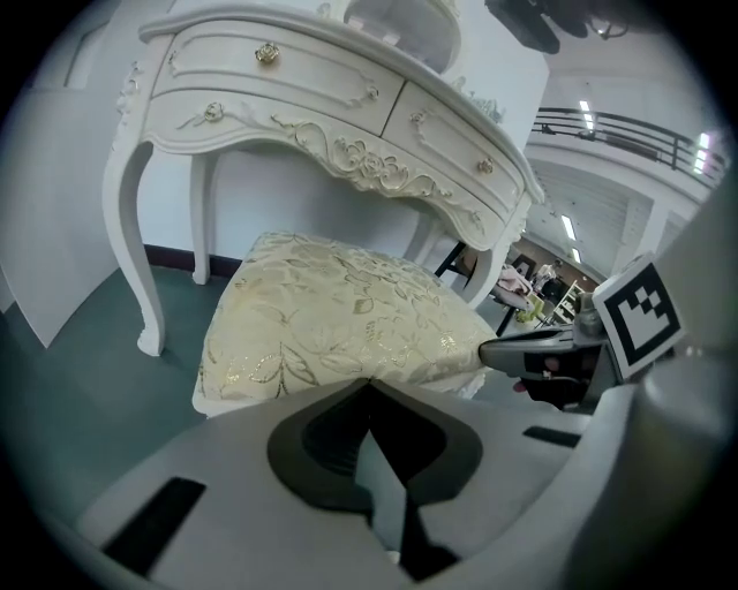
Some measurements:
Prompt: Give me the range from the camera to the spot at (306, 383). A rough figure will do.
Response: 4 inches

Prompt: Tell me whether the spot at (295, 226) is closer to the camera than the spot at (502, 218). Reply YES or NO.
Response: NO

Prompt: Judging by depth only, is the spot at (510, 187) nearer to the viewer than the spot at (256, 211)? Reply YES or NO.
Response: YES

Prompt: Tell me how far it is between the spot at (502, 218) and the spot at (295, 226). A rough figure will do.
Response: 28 inches

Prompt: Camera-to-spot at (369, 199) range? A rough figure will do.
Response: 26 inches

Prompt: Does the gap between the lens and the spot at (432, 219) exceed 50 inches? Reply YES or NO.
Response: NO

